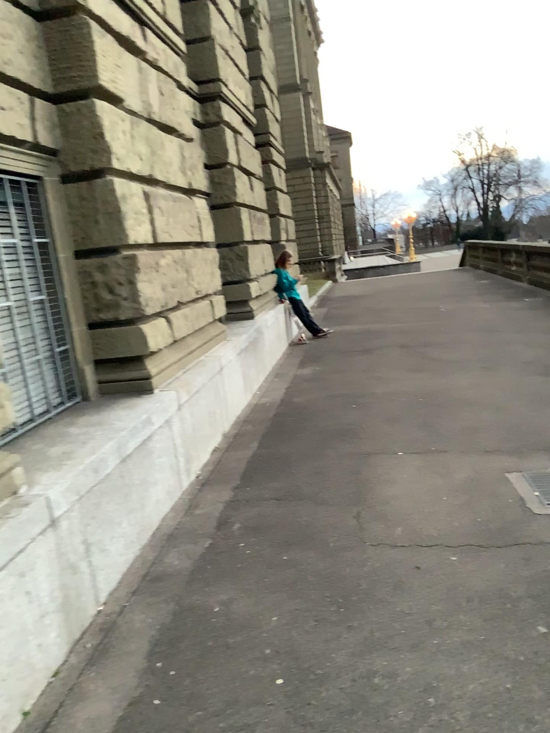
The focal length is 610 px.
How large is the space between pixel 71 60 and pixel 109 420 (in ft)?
7.66

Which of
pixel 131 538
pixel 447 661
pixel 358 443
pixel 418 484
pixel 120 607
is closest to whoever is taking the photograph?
pixel 447 661

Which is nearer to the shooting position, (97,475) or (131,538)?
(97,475)

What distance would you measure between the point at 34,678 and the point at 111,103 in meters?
3.51

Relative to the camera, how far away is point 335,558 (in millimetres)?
3270

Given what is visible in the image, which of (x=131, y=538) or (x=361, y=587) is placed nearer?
(x=361, y=587)

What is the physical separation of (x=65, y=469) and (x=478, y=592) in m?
2.02

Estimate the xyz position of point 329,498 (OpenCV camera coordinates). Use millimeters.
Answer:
(365, 916, 3996)

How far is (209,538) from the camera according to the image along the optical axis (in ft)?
11.8

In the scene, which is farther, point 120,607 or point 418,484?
point 418,484

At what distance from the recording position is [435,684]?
2309 mm

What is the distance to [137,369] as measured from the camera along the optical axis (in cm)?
444

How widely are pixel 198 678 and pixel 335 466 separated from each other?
2251 millimetres

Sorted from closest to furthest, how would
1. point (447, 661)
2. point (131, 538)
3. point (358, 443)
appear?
1. point (447, 661)
2. point (131, 538)
3. point (358, 443)

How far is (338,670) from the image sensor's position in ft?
7.95

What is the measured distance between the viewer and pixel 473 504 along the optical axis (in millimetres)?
3742

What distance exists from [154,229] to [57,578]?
9.63 feet

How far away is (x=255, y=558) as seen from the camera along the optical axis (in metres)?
3.34

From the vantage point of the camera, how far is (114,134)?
4246 millimetres

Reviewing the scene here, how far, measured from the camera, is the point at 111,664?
2566 millimetres

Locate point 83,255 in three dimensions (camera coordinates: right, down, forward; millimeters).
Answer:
(-1301, -708, 4164)

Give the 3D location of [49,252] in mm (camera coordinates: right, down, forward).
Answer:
(-1509, -714, 4090)

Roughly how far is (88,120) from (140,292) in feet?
3.90
